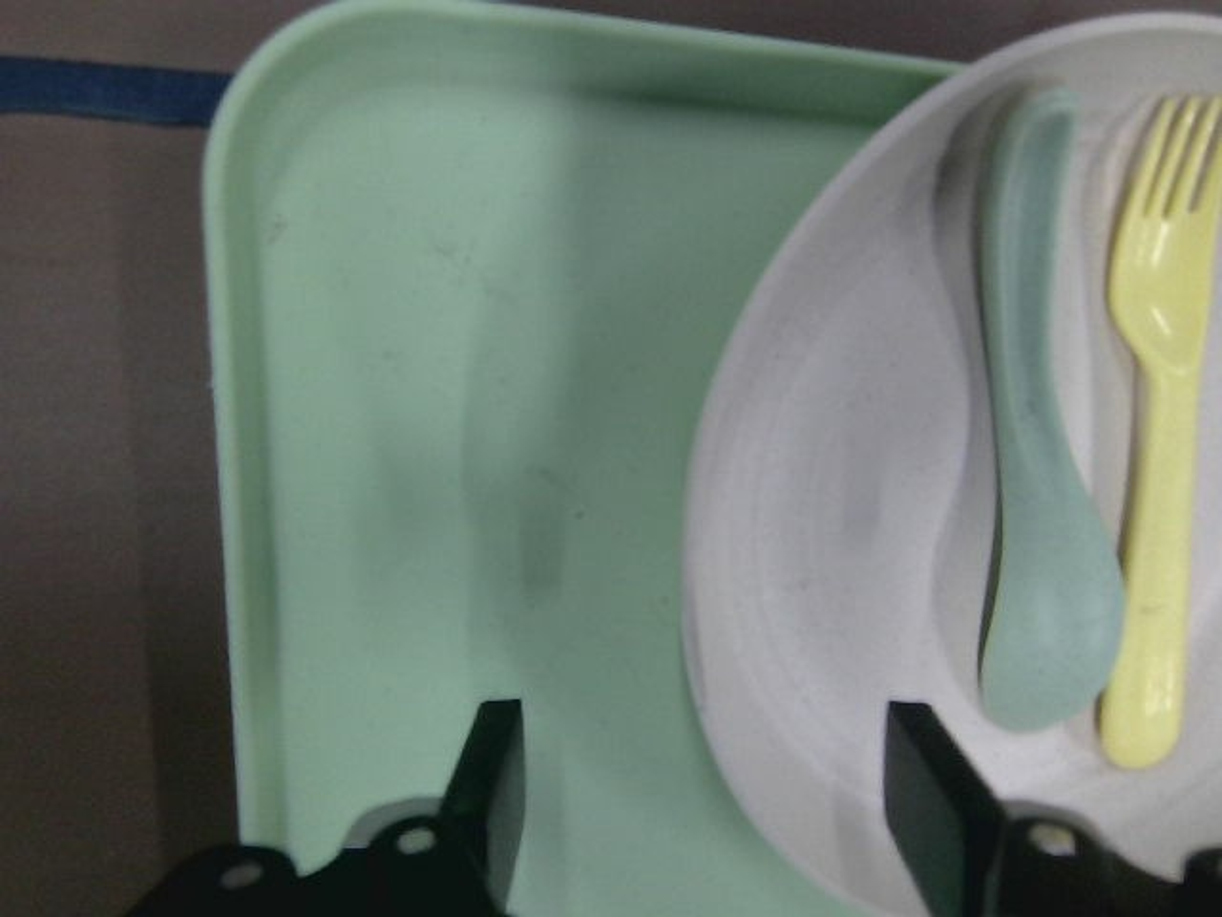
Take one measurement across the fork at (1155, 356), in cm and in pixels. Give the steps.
Actual span ≈ 15.7 cm
Edges: (1125, 767), (1175, 98)
Span in pixels = √((1175 − 1125)² + (767 − 98)²) = 671 px
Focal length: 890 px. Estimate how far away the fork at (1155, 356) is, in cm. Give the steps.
Depth = focal length × actual span ÷ span in pixels = 890 × 15.7 ÷ 671 = 20.8 cm
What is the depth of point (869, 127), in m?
0.18
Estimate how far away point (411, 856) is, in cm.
10.1
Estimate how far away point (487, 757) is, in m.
0.12
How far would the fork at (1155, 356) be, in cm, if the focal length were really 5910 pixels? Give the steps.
Depth = focal length × actual span ÷ span in pixels = 5910 × 15.7 ÷ 671 = 138.3 cm
